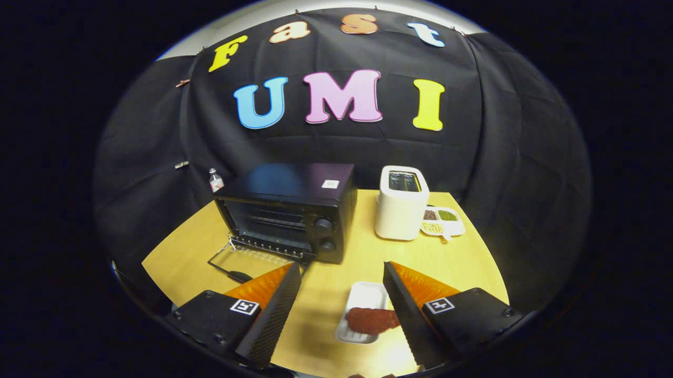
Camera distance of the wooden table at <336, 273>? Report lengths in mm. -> 342 mm
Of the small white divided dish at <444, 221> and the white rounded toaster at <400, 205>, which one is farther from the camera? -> the small white divided dish
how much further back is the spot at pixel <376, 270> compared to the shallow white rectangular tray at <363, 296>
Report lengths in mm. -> 93 mm
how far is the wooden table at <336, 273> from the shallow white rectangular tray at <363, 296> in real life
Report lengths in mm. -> 105 mm
